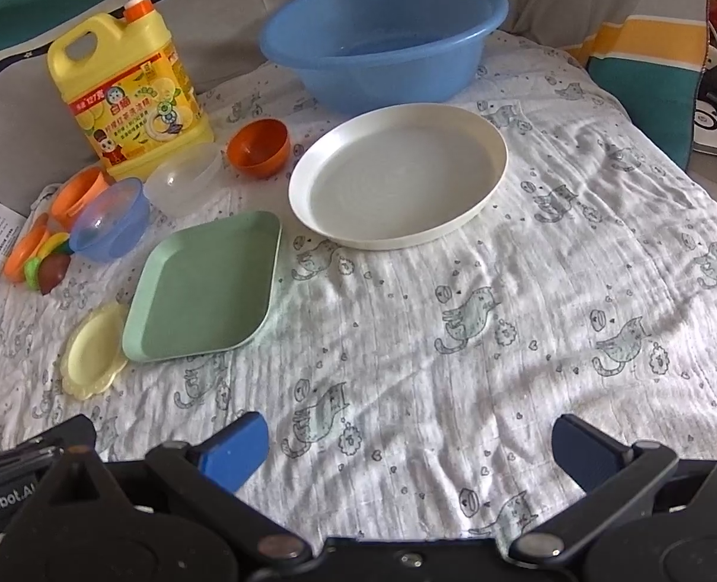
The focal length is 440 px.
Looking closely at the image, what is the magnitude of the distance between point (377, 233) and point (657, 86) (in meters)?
0.374

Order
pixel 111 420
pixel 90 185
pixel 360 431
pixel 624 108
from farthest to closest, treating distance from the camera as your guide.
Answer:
pixel 90 185 > pixel 624 108 > pixel 111 420 > pixel 360 431

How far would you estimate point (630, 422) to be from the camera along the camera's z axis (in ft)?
0.673

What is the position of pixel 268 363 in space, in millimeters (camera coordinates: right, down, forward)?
(-62, 49, 296)

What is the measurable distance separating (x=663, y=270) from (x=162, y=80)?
51.5cm

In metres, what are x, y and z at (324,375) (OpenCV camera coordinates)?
(-0.022, 0.054, 0.279)

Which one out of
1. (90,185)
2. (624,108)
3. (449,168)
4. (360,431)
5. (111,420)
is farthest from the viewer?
(90,185)

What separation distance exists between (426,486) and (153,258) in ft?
1.044

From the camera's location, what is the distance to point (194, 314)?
345 mm

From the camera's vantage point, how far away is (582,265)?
0.274 m

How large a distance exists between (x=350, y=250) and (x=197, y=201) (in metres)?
0.205

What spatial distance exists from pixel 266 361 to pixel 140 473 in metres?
0.219

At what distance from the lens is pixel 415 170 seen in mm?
378

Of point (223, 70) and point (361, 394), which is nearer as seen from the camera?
point (361, 394)

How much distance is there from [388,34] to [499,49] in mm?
152

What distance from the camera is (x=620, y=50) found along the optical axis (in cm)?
41.6

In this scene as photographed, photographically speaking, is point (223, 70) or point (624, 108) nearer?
point (624, 108)

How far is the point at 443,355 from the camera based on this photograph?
0.864 ft

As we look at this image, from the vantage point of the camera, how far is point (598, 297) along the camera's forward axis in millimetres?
258

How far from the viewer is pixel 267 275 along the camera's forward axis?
346 millimetres

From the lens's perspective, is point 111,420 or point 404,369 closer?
point 404,369

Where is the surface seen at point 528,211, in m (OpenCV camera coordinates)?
(0.129, -0.062, 0.317)

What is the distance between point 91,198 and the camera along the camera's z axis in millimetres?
482
